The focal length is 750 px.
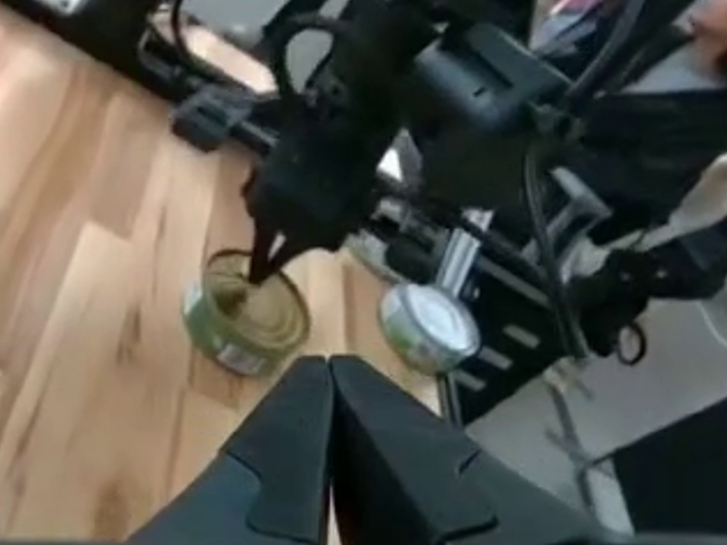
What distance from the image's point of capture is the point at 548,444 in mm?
2655

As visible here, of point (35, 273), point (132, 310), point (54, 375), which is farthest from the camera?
point (132, 310)

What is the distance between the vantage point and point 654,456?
2.65 metres

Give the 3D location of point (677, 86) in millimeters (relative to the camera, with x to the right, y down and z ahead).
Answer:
(854, -514, 2175)

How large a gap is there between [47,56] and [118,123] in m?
0.08

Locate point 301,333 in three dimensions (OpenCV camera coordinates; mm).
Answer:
(-44, 42, 511)

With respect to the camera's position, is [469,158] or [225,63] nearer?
[469,158]

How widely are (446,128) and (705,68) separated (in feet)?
6.72

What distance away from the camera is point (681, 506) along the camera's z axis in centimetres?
245.0

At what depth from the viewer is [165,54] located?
668mm

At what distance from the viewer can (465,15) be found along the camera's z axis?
1.209ft

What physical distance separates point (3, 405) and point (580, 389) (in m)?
2.90

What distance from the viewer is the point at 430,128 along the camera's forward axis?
367mm

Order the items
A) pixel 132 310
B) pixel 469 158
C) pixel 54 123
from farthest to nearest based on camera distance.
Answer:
pixel 54 123
pixel 132 310
pixel 469 158

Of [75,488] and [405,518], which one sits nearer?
[405,518]

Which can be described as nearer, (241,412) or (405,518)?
(405,518)

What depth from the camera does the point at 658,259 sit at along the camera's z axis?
2.791 ft

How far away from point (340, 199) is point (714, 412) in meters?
2.51

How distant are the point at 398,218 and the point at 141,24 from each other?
33.1cm

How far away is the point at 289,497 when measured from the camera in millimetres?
64

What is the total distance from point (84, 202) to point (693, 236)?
64.6cm

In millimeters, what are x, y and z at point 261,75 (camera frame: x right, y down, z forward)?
(-114, -217, 813)

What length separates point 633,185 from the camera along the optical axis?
7.226ft
